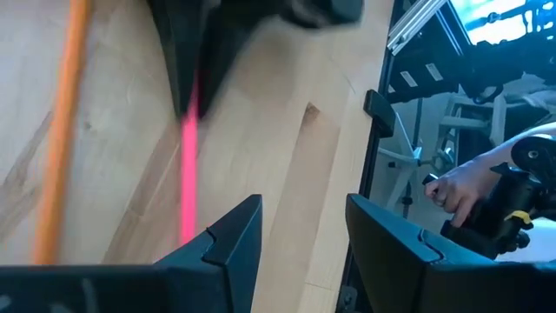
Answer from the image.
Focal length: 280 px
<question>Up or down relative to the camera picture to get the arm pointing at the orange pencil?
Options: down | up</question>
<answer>up</answer>
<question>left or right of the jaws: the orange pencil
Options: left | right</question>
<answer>left</answer>
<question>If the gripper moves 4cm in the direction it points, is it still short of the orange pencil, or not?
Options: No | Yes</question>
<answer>No</answer>
